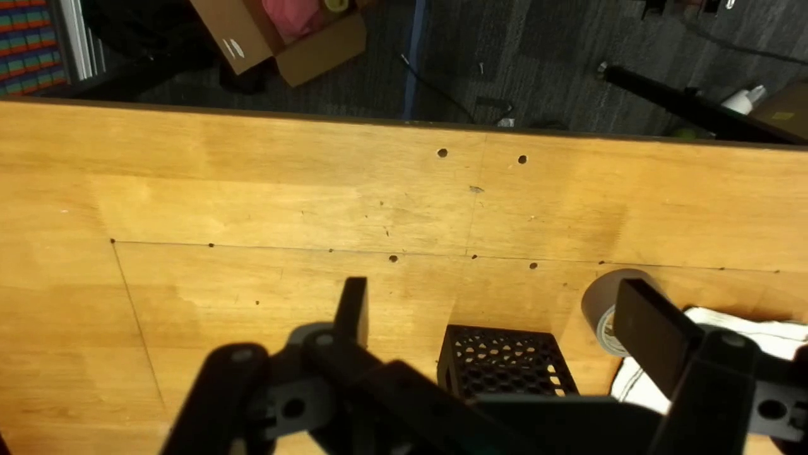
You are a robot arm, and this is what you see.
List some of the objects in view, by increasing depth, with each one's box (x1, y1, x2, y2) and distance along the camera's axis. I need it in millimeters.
black plastic crate: [437, 325, 578, 399]; 532 mm
white cloth: [610, 308, 808, 414]; 616 mm
cardboard box: [190, 0, 373, 87]; 1037 mm

